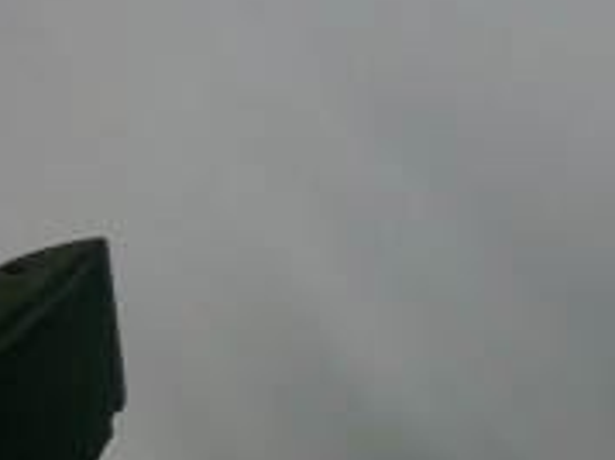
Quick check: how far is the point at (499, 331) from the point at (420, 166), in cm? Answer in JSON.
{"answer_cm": 4.5}
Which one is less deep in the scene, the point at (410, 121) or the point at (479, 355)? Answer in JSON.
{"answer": "point at (479, 355)"}
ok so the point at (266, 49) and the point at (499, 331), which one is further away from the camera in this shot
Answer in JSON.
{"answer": "point at (266, 49)"}
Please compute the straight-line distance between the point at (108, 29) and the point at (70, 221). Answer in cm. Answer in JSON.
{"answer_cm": 6.0}
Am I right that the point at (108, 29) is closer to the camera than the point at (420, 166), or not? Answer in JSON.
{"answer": false}
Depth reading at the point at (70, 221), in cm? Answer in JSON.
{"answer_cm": 18.8}
